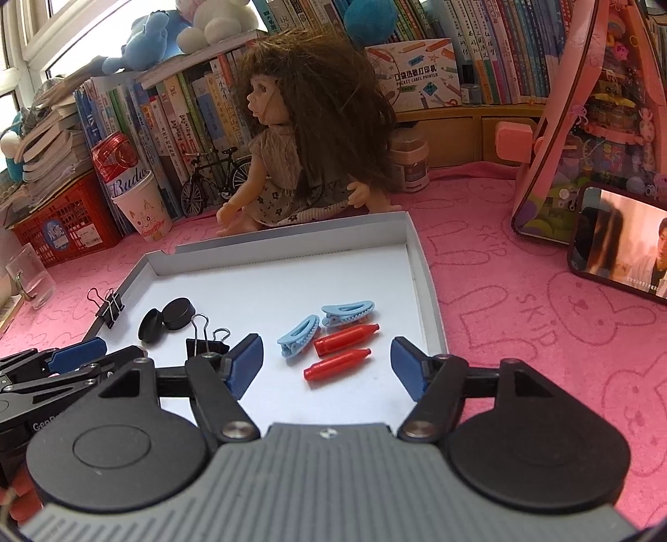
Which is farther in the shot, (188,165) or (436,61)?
(188,165)

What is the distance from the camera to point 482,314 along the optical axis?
0.208 m

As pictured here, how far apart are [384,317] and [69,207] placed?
2.008 ft

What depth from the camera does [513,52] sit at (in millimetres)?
314

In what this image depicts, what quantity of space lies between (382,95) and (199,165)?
30.9cm

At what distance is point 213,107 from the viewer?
0.418 metres

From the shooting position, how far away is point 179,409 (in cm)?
18.9

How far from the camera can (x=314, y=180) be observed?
0.337m

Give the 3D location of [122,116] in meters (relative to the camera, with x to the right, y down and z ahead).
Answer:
(-0.345, -0.249, 0.391)

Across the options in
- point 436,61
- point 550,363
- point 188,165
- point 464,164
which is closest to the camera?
point 550,363

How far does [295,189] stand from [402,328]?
0.222 m

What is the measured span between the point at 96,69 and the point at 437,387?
0.643 meters

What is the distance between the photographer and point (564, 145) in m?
0.191

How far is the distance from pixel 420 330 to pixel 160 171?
0.474 meters

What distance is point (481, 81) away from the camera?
1.101 feet

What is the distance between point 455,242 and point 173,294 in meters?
0.294

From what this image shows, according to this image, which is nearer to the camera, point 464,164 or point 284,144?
point 284,144

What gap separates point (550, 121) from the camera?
0.676 ft

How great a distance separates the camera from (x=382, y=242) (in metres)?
0.291

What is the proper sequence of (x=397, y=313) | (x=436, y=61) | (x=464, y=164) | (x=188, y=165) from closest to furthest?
(x=397, y=313), (x=436, y=61), (x=464, y=164), (x=188, y=165)

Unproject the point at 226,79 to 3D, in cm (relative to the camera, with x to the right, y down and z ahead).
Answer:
(-15.2, -27.7, 38.2)

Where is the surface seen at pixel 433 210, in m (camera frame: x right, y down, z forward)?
(0.117, -0.063, 0.334)
